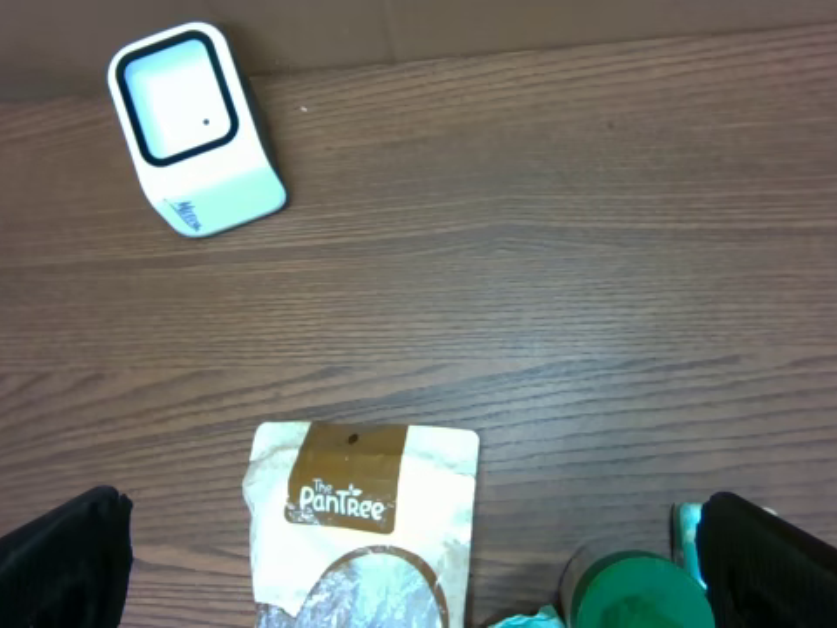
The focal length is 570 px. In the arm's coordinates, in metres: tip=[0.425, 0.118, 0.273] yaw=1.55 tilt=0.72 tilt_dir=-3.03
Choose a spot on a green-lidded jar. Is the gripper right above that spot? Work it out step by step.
Green-lidded jar: pixel (628, 590)
Going straight down, the gripper lands at: (477, 490)
Error right in the picture: about 0.070 m
Error up in the picture: about -0.043 m
Picture right, in the arm's axes = (cos(yaw), sin(yaw)) = (cos(1.55), sin(1.55)) = (0.021, 1.000)
Picture up, in the arm's axes = (-sin(yaw), cos(yaw)) = (-1.000, 0.021)
Move = error right * picture right + error up * picture up = 0.070 * (0.021, 1.000) + (-0.043) * (-1.000, 0.021) = (0.044, 0.069) m
New position = tip + move = (0.425, 0.118) + (0.044, 0.069) = (0.469, 0.187) m
Length of the move = sqrt(0.044^2 + 0.069^2) = 0.082 m
Lined up (within 0.02 m)? 0.082 >= 0.02, so no
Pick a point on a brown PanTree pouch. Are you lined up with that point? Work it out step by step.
Brown PanTree pouch: pixel (356, 489)
Going straight down, the gripper lands at: (477, 490)
Error right in the picture: about -0.072 m
Error up in the picture: about 0.001 m
Picture right, in the arm's axes = (cos(yaw), sin(yaw)) = (cos(1.55), sin(1.55)) = (0.021, 1.000)
Picture up, in the arm's axes = (-sin(yaw), cos(yaw)) = (-1.000, 0.021)
Move = error right * picture right + error up * picture up = -0.072 * (0.021, 1.000) + 0.001 * (-1.000, 0.021) = (-0.003, -0.072) m
New position = tip + move = (0.425, 0.118) + (-0.003, -0.072) = (0.422, 0.046) m
Length of the move = sqrt((-0.003)^2 + (-0.072)^2) = 0.072 m
Lined up (within 0.02 m)? 0.072 >= 0.02, so no
